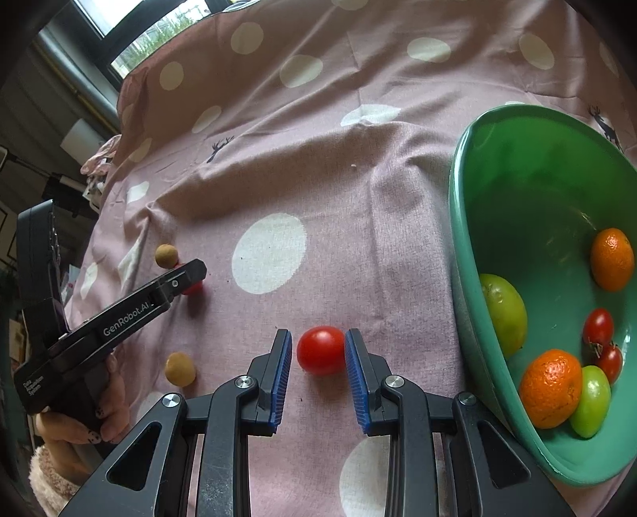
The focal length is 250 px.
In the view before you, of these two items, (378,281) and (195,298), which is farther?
(195,298)

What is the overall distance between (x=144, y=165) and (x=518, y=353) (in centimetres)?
60.4

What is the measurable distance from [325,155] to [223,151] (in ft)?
0.404

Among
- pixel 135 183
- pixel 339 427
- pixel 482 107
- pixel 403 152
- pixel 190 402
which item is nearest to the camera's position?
pixel 190 402

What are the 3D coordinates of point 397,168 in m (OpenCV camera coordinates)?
(0.052, -0.068, 0.143)

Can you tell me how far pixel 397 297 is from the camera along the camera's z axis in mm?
122

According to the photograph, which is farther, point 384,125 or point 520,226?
point 384,125

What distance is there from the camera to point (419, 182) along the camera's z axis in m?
0.134

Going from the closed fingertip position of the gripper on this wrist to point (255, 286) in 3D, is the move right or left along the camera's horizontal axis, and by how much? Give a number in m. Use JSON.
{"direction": "left", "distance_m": 0.048}

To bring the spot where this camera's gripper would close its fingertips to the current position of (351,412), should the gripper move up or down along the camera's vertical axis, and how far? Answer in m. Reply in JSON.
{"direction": "down", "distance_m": 0.041}

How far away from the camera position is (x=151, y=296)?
0.389ft

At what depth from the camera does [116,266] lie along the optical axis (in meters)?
0.241

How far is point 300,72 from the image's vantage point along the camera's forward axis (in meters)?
0.273

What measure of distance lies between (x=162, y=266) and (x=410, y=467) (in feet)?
0.835

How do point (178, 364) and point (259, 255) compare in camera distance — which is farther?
point (259, 255)

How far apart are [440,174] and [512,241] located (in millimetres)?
68

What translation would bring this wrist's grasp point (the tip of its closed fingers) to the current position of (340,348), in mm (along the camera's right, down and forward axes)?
(10, 1, -11)

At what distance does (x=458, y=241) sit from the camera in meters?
0.068

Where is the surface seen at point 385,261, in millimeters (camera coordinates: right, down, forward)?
(38, -6, 134)

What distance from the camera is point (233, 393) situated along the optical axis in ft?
0.231

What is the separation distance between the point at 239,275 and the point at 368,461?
0.531ft

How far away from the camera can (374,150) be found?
0.170m

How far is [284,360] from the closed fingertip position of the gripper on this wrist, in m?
0.037

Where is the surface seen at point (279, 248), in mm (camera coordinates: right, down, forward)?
(-29, -19, 188)

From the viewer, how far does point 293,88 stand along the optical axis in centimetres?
27.6

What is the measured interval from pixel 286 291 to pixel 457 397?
0.426ft

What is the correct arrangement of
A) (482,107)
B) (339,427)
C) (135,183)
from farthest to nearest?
1. (135,183)
2. (482,107)
3. (339,427)
